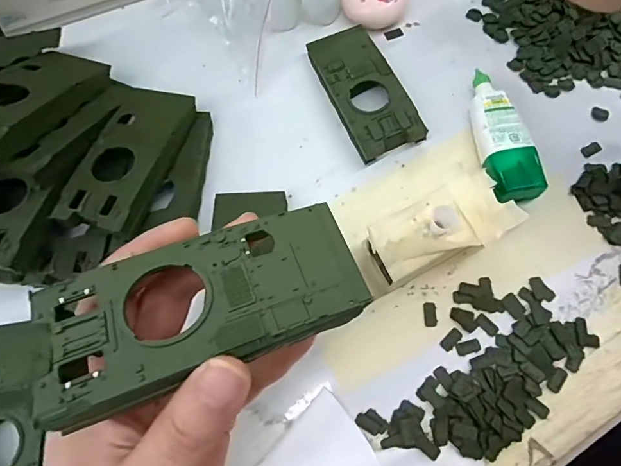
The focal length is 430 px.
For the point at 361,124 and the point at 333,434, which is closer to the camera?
the point at 333,434

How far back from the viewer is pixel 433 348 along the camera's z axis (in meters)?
0.256

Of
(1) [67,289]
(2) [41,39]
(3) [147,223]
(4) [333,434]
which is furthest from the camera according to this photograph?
(2) [41,39]

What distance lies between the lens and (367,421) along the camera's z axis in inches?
9.72

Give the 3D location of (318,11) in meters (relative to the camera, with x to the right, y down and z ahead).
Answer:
(0.007, -0.169, 0.323)

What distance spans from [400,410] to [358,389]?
2.6 cm

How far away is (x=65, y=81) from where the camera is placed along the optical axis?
0.279m

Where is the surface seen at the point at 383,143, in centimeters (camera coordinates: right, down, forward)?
(4.8, -5.9, 27.7)

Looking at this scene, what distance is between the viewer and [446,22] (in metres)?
0.325

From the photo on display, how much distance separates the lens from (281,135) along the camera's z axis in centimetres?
30.5

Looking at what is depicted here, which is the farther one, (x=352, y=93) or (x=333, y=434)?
(x=352, y=93)

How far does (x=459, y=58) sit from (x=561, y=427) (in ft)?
0.829

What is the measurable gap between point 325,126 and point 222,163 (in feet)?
0.249

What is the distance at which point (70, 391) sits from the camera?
134mm

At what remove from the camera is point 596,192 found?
270mm

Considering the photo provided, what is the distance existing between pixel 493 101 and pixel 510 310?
13.6 centimetres

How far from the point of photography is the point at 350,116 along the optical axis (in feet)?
0.941

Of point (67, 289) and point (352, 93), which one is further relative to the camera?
point (352, 93)

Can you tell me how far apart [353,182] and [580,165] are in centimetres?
15.6

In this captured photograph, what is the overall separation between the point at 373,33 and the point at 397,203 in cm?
14.1

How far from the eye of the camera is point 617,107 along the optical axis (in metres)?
0.290

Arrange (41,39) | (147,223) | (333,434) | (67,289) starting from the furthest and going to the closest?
(41,39), (147,223), (333,434), (67,289)

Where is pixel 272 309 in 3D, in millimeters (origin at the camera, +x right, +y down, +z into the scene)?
(-12, 25, 146)
